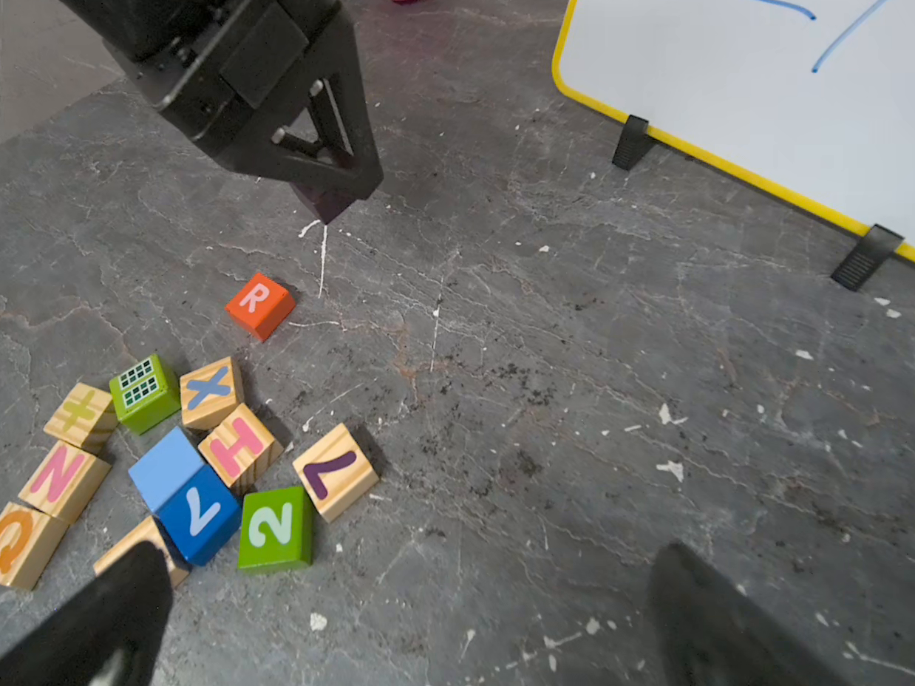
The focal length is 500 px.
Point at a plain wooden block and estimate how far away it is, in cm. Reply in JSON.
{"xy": [66, 481], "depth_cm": 25.4}
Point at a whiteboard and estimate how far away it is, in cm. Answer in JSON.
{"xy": [883, 38], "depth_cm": 23.2}
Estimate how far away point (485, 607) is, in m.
0.206
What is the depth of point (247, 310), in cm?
29.8
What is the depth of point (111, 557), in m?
0.227
